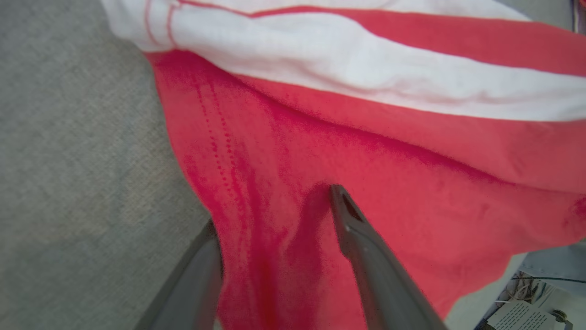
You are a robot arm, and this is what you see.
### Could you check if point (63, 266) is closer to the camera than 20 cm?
Yes

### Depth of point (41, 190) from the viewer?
7.9 cm

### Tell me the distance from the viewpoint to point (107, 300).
9.1 cm

